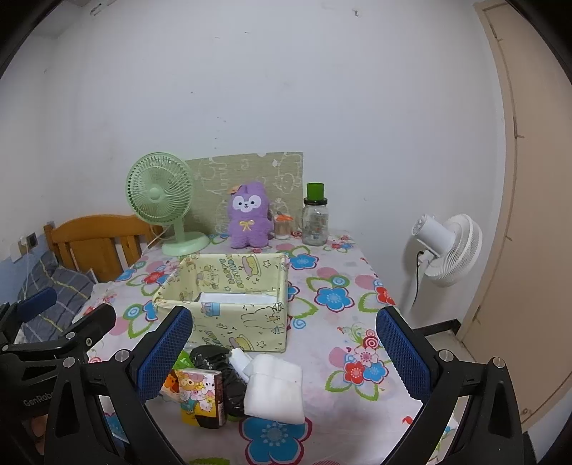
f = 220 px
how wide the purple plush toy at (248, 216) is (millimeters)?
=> 126 millimeters
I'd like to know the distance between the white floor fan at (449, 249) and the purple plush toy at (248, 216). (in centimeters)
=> About 69.4 centimeters.
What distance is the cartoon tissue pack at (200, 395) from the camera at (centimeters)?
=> Roughly 19.6 centimeters.
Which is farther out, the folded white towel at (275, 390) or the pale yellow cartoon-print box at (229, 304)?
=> It would be the pale yellow cartoon-print box.
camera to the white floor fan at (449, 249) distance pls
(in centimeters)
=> Somewhere near 61.6 centimeters.
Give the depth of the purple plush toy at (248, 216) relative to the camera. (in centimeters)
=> Maybe 66.2 centimeters.
